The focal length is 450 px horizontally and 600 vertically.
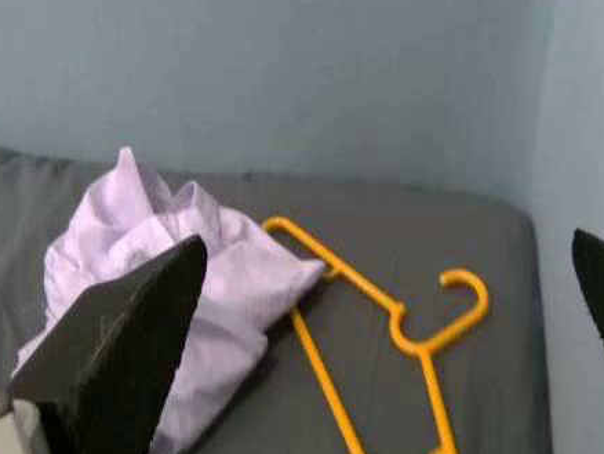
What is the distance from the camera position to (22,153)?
38.63 inches

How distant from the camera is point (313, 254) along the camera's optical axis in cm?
57.8

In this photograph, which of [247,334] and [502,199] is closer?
[247,334]

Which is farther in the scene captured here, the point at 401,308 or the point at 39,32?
the point at 39,32

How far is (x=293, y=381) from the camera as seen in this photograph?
0.460m

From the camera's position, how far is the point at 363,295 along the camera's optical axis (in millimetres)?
519

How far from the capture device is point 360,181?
0.734 meters

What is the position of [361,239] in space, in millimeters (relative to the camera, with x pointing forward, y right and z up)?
(598, 82, -13)

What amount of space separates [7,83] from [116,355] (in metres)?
1.000

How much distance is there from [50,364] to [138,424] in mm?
19

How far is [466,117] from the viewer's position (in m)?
0.628

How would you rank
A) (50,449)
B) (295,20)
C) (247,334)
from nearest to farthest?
(50,449) < (247,334) < (295,20)

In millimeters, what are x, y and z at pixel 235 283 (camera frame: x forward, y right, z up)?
(478, -69, -45)

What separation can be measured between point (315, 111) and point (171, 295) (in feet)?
2.042

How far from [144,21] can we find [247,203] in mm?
275

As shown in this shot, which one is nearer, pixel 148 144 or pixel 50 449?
pixel 50 449

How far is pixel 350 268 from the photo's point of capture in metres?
0.540

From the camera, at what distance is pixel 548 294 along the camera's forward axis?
469mm

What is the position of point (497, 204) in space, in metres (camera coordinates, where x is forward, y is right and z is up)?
(0.625, 0.284, 0.025)

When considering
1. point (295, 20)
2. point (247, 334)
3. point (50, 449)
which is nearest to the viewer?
point (50, 449)

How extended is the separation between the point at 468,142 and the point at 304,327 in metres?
0.337

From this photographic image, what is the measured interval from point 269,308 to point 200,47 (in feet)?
1.294

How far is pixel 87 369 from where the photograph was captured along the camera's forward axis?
7.9 cm
